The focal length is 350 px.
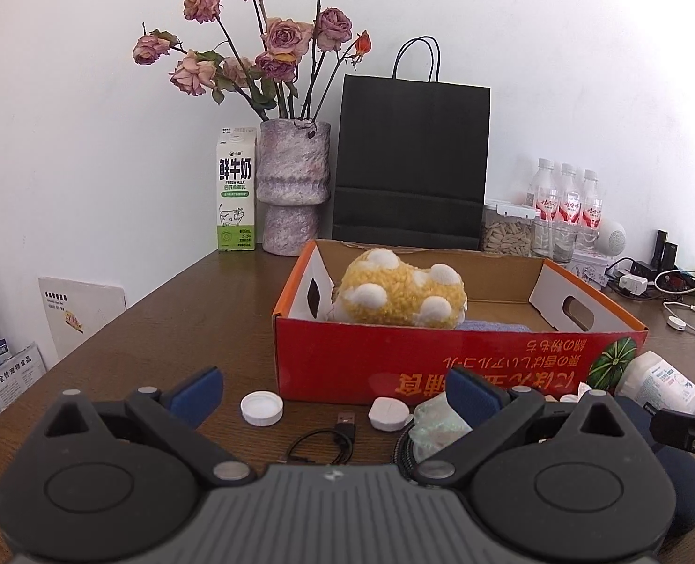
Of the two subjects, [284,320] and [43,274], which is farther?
[43,274]

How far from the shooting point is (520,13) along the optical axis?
20.01 inches

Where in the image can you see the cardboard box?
[454, 359]

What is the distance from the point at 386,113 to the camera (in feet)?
1.74

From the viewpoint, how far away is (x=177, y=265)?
2.488ft

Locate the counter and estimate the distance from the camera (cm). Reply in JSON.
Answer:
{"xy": [159, 339], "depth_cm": 31.6}

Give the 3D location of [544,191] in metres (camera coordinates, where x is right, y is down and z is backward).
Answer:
(0.389, -0.177, -0.594)

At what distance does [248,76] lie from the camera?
504 millimetres

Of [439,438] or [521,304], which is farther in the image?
[521,304]

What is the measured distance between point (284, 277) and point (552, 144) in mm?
600

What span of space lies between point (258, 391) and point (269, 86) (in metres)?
0.50

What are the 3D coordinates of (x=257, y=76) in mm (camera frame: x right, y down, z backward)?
(-149, -348, -504)

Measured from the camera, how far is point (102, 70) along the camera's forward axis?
60.3 centimetres

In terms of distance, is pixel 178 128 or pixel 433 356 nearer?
pixel 433 356

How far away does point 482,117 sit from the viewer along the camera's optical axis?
1.643ft

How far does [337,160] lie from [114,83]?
0.62m

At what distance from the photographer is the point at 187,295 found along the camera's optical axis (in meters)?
0.42

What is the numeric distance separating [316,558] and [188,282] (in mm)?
486

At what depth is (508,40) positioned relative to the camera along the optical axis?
0.54m
